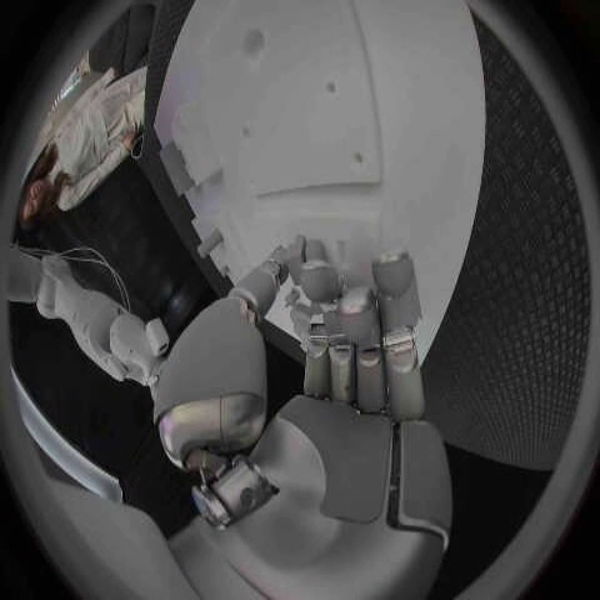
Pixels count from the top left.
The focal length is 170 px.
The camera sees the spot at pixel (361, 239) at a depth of 4 inches.
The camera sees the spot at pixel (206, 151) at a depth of 5 inches.
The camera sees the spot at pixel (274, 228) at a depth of 6 inches.
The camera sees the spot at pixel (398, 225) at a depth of 3 inches.
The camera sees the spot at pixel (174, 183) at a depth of 6 inches.
